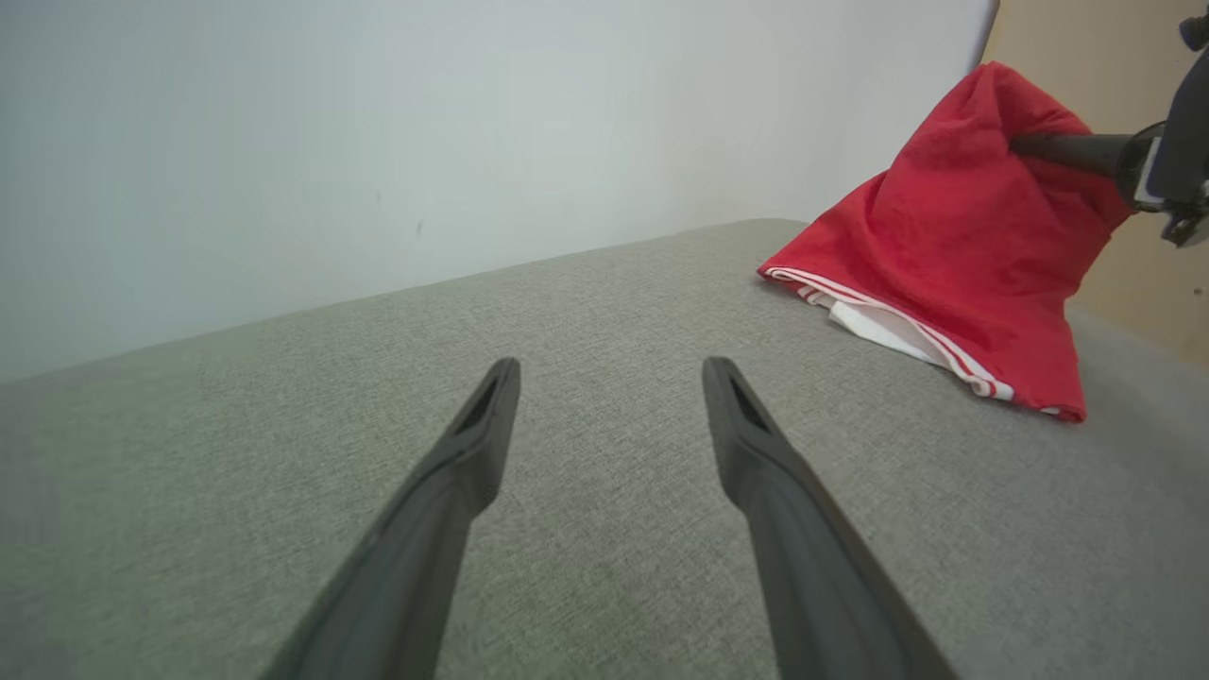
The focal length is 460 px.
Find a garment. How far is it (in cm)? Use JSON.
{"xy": [954, 236], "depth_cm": 30.2}
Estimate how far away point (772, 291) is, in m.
0.362
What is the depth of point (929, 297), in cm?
29.4
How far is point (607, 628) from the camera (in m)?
0.125
